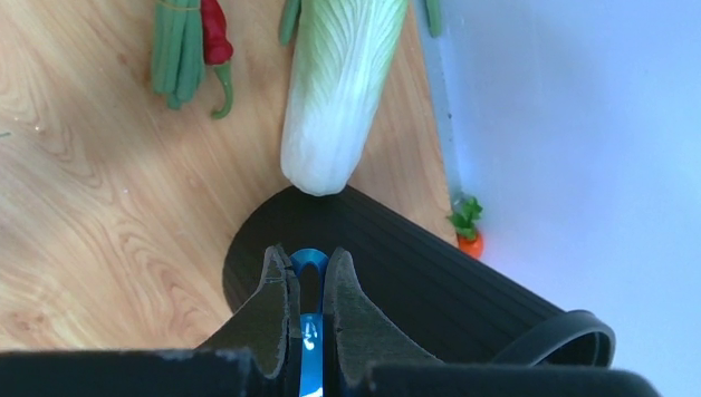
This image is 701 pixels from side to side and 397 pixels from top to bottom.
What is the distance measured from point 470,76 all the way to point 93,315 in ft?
1.418

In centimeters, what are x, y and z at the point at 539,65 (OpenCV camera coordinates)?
(16.4, -11.6, 43.1)

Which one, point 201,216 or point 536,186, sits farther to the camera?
point 536,186

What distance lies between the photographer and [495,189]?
61.2 centimetres

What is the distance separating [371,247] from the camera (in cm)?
37.8

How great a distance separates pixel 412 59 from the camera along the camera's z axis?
48.8cm

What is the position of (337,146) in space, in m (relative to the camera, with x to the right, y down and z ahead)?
(-0.011, -0.042, 0.387)

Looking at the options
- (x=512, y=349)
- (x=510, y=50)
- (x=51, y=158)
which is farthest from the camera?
(x=510, y=50)

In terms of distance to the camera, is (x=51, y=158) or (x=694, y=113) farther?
(x=694, y=113)

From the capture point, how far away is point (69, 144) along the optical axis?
327 mm

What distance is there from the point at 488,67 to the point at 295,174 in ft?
0.738

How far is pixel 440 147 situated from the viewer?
1.956ft

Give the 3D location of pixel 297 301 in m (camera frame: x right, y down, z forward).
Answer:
(-0.011, 0.021, 0.098)

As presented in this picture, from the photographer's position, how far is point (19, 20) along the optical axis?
0.910 ft

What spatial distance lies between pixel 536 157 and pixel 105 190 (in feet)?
1.351

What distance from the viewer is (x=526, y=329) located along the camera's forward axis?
0.288 m

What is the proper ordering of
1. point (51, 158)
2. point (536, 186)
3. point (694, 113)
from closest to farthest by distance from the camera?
point (51, 158) → point (694, 113) → point (536, 186)

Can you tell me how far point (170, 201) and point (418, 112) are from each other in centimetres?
27.7

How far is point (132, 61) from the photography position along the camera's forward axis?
0.328 meters

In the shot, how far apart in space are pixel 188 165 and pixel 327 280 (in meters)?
0.308

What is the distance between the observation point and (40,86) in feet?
0.984

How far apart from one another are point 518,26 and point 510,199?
23.4 cm

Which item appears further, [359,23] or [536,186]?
[536,186]
